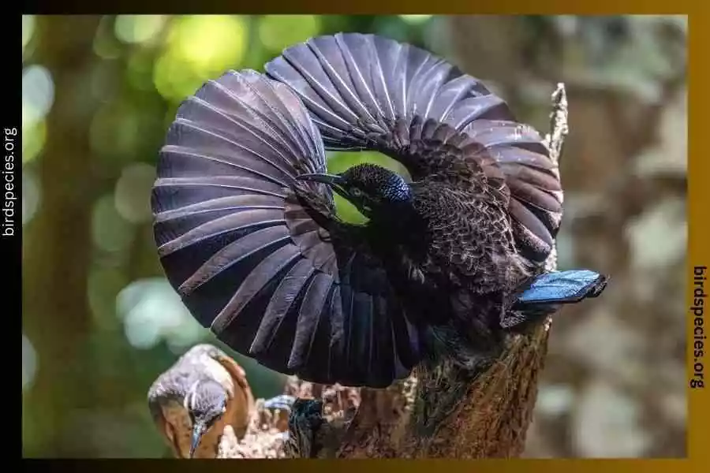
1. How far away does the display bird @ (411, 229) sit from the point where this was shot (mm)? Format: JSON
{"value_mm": 581}
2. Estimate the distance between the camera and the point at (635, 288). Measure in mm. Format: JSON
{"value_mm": 665}
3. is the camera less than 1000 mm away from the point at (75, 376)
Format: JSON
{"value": true}
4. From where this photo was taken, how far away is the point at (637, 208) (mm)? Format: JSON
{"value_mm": 675}
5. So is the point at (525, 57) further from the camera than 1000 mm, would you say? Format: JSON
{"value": false}
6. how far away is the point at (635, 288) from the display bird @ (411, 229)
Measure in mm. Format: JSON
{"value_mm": 175}
